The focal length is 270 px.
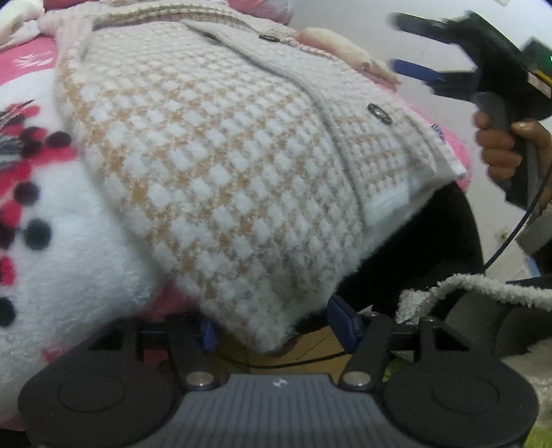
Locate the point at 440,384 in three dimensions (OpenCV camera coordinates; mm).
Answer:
(42, 40, 49)

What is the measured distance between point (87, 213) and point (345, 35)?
188.0cm

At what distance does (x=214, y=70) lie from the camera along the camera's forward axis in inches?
6.26

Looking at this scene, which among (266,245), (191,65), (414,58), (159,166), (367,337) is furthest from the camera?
(414,58)

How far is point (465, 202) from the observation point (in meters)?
0.288

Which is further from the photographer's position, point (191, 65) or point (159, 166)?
point (191, 65)

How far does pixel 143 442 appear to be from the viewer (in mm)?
34

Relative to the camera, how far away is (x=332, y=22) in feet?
4.655

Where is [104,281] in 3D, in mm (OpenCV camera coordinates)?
(-70, 22, 91)

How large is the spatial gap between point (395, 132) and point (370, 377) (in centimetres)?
23.6

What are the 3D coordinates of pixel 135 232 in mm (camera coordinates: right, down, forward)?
(-56, 3, 97)

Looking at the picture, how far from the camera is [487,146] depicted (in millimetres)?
202

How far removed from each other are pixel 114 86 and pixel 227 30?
0.618 feet

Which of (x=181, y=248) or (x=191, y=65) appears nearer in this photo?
(x=181, y=248)

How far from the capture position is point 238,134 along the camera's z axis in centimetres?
13.1

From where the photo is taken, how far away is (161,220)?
0.101m

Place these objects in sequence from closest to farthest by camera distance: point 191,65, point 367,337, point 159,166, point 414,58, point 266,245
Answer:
1. point 367,337
2. point 159,166
3. point 266,245
4. point 191,65
5. point 414,58

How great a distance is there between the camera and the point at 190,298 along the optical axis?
0.112 metres

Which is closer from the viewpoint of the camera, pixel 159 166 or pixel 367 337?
pixel 367 337

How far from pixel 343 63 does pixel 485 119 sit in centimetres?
27.2

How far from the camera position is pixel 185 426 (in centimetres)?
4.1

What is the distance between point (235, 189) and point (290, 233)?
1.46 inches

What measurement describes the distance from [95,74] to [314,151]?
0.458ft
